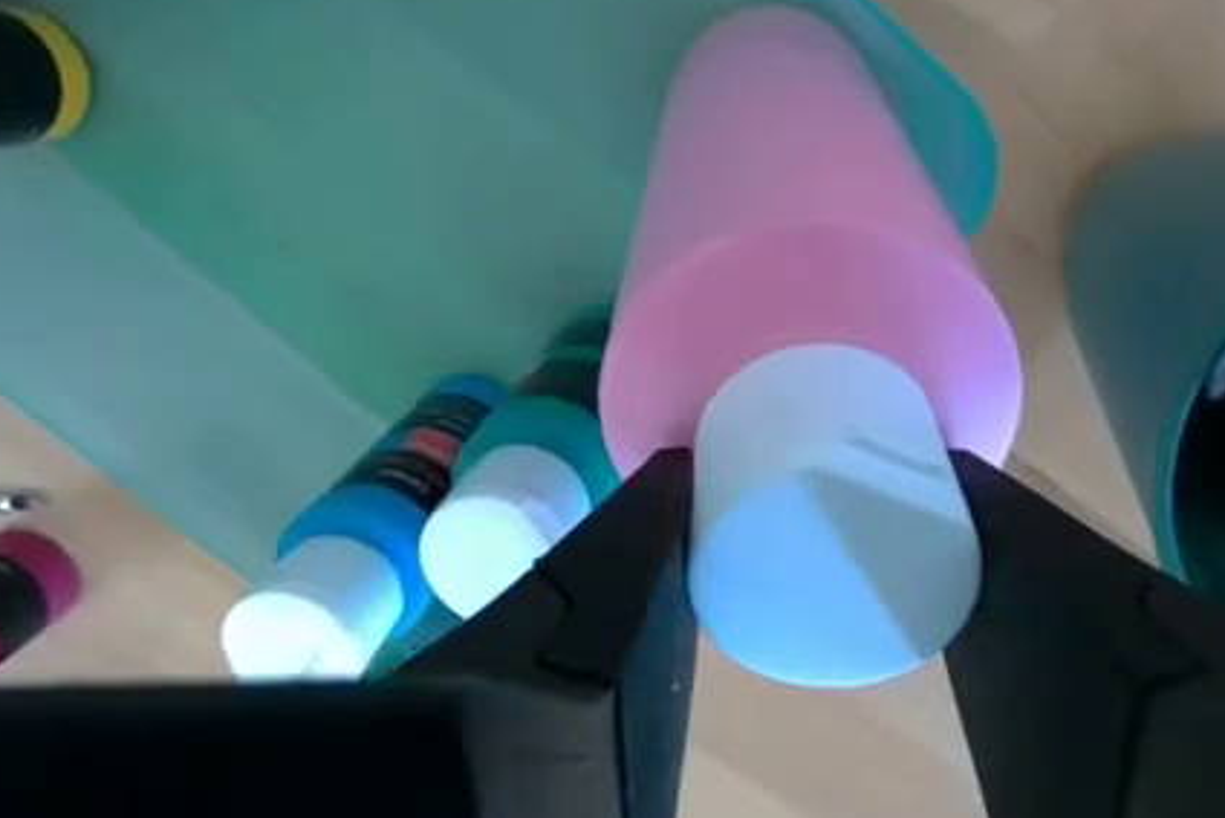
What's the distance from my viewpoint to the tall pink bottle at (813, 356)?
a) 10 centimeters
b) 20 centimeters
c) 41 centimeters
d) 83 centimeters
a
